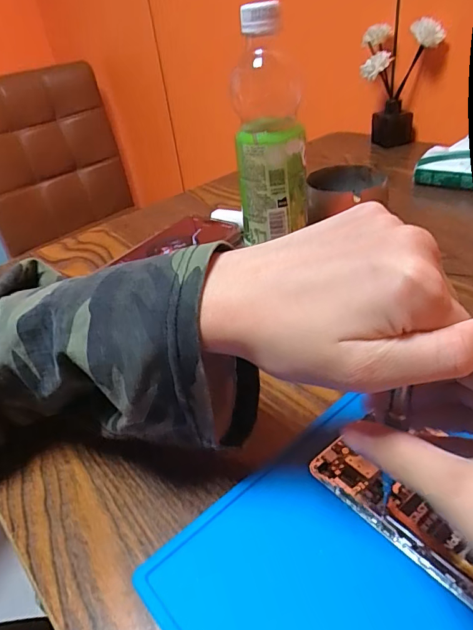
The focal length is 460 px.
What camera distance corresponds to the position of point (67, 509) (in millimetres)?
251

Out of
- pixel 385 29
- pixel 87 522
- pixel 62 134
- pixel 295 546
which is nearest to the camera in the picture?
pixel 295 546

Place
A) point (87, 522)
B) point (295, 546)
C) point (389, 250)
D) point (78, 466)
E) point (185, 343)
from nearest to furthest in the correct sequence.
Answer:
point (389, 250) → point (185, 343) → point (295, 546) → point (87, 522) → point (78, 466)

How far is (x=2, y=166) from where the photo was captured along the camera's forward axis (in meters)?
1.23

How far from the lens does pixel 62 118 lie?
4.069ft

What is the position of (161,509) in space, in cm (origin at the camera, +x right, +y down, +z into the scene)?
(-4.0, 10.5, 24.6)

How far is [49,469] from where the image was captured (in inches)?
10.85

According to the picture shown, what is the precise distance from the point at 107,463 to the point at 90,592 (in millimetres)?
73

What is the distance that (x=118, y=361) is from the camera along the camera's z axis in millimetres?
203

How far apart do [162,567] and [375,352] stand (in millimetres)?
150

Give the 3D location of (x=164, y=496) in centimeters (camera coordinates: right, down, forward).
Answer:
(-4.0, 10.0, 25.1)

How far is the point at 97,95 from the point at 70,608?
1.34m

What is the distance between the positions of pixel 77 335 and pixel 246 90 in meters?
0.27

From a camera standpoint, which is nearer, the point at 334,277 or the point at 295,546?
the point at 334,277

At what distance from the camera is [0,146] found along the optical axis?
1171mm

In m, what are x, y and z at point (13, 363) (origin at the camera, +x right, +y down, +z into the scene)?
(-0.115, 0.025, 0.236)

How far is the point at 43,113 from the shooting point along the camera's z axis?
1.21 m

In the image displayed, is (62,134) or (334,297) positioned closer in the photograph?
(334,297)

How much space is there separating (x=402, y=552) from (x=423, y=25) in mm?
639

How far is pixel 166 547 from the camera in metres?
0.22

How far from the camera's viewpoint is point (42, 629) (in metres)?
0.40

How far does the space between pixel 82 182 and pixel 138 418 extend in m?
1.26

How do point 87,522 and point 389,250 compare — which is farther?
point 87,522
